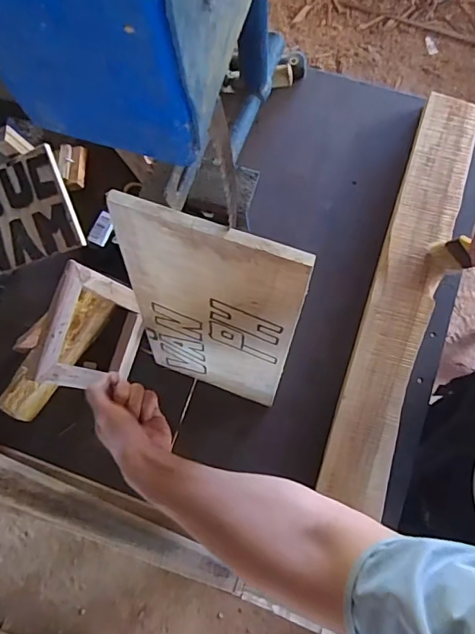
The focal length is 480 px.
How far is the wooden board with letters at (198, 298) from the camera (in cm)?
52.9
